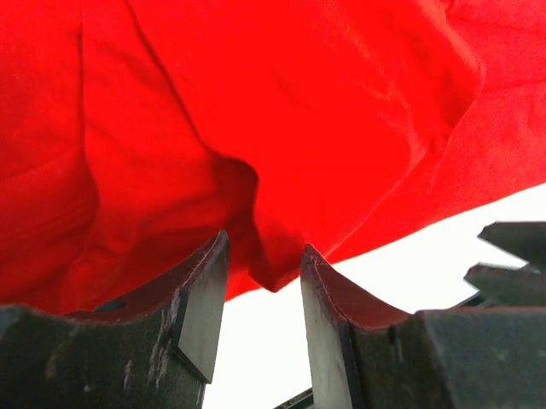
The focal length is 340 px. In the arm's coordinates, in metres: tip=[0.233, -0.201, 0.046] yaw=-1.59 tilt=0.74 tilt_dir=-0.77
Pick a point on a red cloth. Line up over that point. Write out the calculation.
Red cloth: pixel (338, 125)
Spot straight below the gripper: (244, 237)
Gap right in the image ~ 0.051 m
Gap up in the image ~ 0.050 m
Image right, in the arm's axes = (cos(yaw), sin(yaw)) = (cos(-1.59), sin(-1.59)) = (-0.019, -1.000)
Image up, in the arm's axes = (-sin(yaw), cos(yaw)) = (1.000, -0.019)
Move = gap right * image right + gap up * image up = 0.051 * (-0.019, -1.000) + 0.050 * (1.000, -0.019) = (0.049, -0.052) m
New position = tip + move = (0.233, -0.201) + (0.049, -0.052) = (0.282, -0.253) m
Distance to move = sqrt(0.049**2 + (-0.052)**2) = 0.071 m
Lined up before moving (within 0.02 m)? 0.071 >= 0.02, so no
